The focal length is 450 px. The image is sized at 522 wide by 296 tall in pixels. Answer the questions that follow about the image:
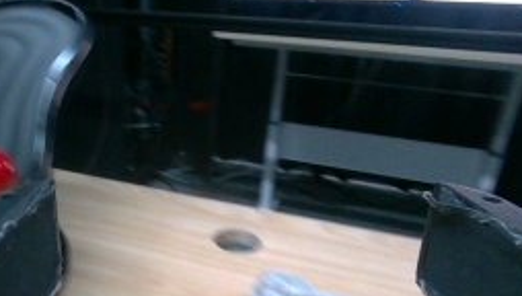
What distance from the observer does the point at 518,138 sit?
1.893 metres

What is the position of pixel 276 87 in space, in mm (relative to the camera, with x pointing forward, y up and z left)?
(1705, 222, -50)

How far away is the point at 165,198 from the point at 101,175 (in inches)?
46.56

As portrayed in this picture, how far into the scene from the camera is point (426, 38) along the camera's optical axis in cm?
113.1

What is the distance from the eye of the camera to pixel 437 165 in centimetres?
175.5

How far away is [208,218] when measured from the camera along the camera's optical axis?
1.671ft

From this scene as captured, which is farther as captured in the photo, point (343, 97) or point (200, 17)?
point (343, 97)

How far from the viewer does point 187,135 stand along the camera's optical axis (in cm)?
215.2

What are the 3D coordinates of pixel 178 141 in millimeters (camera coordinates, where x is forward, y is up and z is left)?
(2172, 35, 411)

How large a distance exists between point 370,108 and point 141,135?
3.151ft

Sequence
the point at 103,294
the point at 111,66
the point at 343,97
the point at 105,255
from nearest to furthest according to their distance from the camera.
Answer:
1. the point at 103,294
2. the point at 105,255
3. the point at 111,66
4. the point at 343,97

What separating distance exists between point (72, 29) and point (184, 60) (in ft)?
5.647

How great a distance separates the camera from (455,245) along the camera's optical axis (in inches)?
3.53

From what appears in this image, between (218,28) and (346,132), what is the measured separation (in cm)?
74.4

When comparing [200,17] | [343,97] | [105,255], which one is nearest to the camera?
[105,255]

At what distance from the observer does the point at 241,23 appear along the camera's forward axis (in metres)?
1.210

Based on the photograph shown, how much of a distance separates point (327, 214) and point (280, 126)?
0.435 m

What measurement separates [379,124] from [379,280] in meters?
1.536

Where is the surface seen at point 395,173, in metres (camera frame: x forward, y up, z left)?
(1.790, -0.102, -0.503)

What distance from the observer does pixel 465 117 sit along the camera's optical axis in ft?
6.068

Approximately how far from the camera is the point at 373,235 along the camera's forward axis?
0.521 metres

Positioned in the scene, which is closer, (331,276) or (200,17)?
(331,276)

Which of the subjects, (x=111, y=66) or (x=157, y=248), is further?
(x=111, y=66)
